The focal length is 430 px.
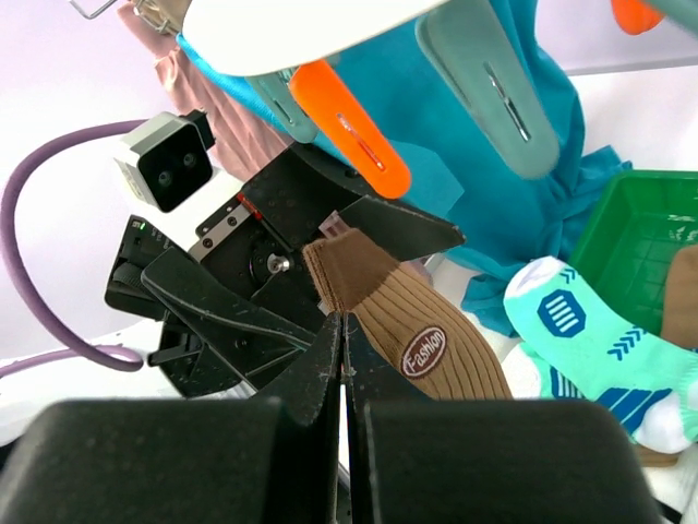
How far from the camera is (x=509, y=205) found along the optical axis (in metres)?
0.470

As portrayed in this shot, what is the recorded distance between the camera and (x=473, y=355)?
0.159 m

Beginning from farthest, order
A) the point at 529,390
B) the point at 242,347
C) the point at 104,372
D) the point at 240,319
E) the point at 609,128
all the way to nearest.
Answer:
the point at 609,128
the point at 529,390
the point at 104,372
the point at 242,347
the point at 240,319

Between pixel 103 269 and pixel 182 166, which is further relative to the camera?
pixel 103 269

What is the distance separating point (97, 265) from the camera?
0.639 m

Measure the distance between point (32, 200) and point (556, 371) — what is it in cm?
67.7

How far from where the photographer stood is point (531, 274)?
430 mm

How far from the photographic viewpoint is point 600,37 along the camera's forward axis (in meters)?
0.643

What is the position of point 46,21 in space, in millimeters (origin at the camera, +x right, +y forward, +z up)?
(-368, 516, 296)

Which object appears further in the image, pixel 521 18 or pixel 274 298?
pixel 521 18

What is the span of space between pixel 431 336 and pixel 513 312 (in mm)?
297

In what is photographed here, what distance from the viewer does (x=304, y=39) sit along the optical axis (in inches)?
4.49

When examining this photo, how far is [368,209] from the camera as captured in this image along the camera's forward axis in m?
0.254

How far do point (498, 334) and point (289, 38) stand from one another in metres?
0.478

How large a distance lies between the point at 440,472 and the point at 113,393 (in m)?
0.391

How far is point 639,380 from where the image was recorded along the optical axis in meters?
0.373

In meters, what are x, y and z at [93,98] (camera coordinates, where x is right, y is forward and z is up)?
(-0.342, 0.567, 0.221)
